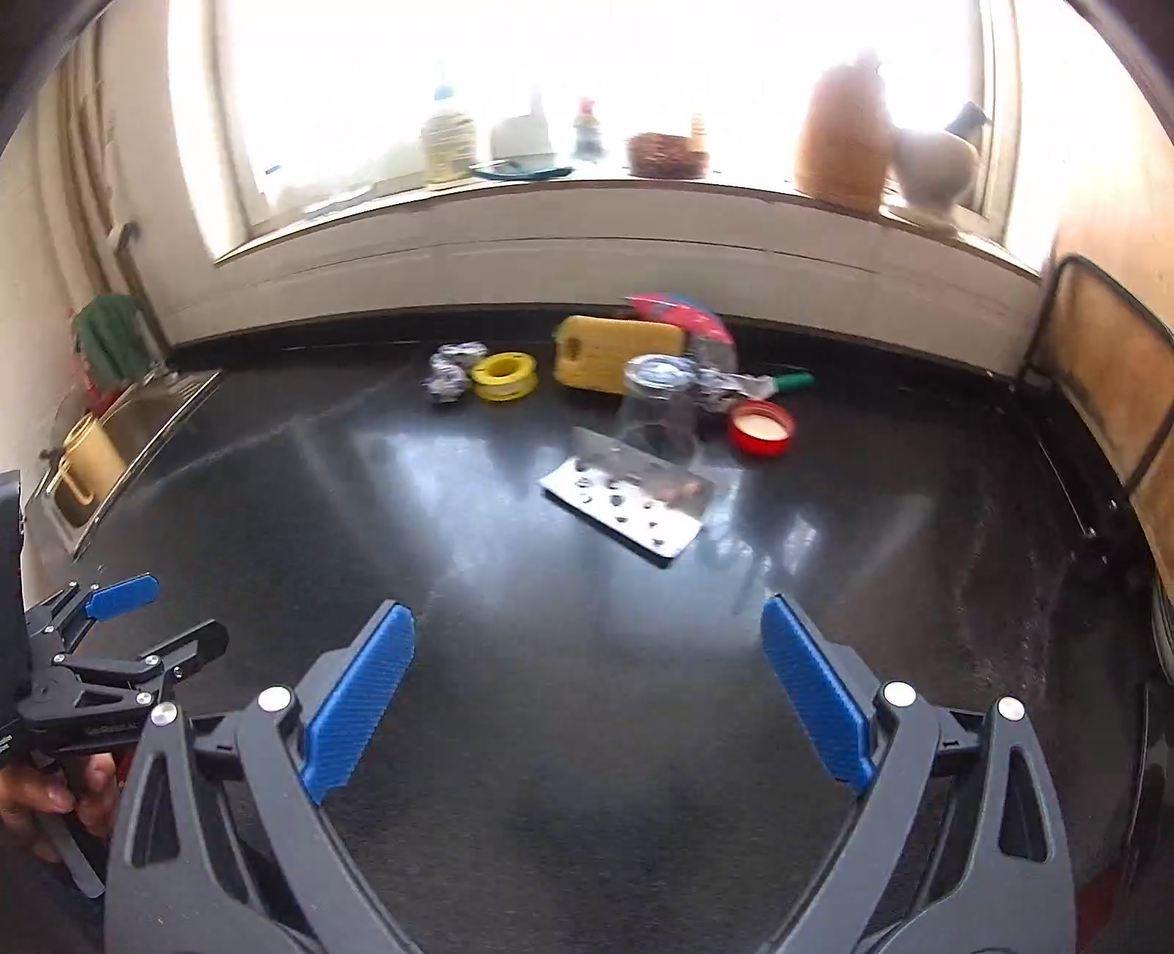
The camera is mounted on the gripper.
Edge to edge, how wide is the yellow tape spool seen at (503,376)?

I'd estimate 60 mm.

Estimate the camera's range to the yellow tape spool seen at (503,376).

Estimated at 422 mm.

